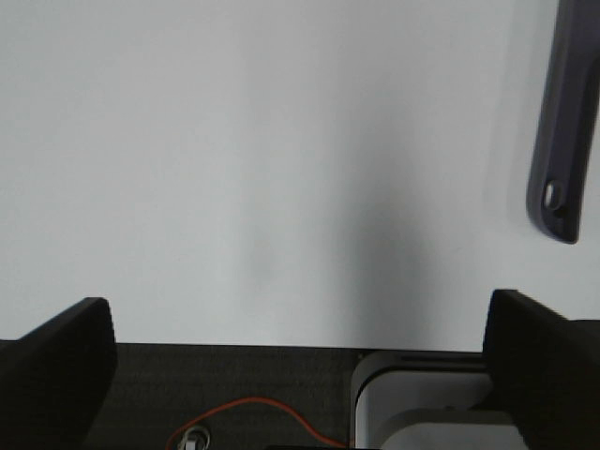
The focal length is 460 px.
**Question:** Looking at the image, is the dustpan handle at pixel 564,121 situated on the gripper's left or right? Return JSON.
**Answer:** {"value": "right"}

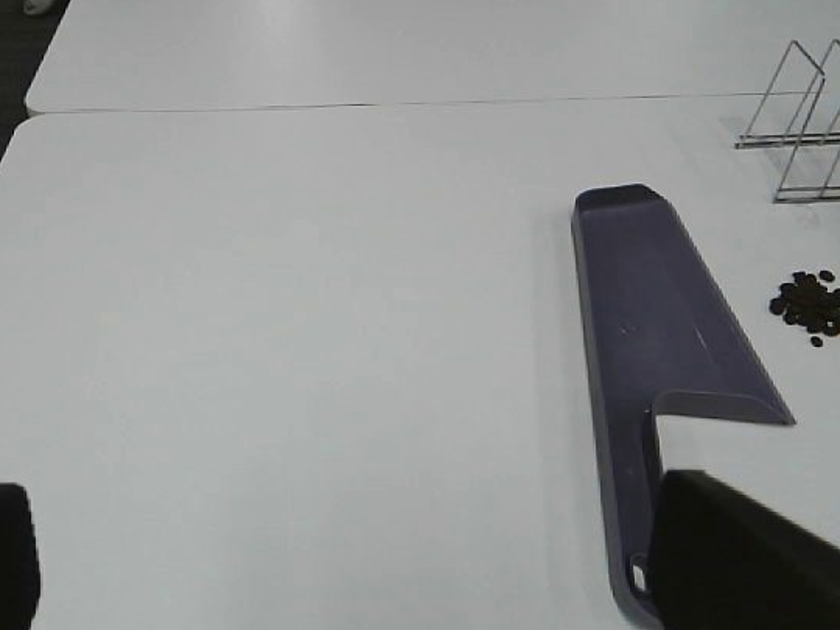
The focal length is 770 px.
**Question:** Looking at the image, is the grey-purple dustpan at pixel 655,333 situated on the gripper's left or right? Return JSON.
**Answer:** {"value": "right"}

